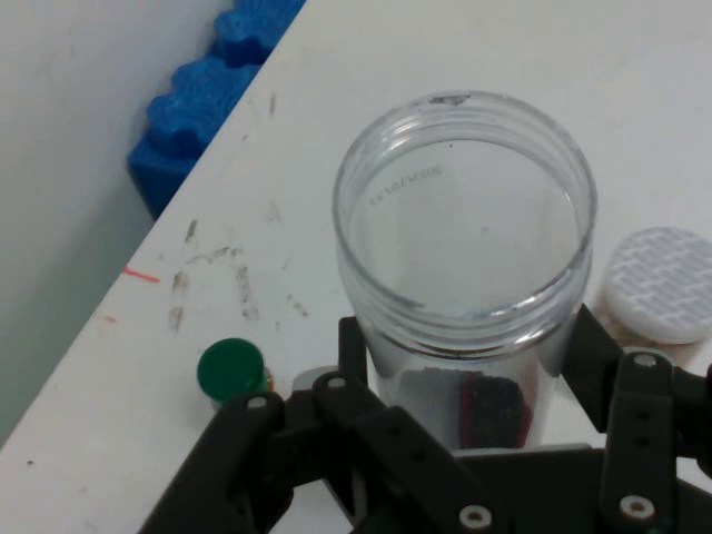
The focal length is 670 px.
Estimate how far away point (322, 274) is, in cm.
51.3
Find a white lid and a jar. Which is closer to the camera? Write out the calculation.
White lid: pixel (661, 283), depth ≈ 35.0 cm
Jar: pixel (467, 189), depth ≈ 18.1 cm
Comparison: 18.1 < 35.0
Closer: jar
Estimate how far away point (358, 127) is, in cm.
59.5
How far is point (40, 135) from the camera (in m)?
0.606
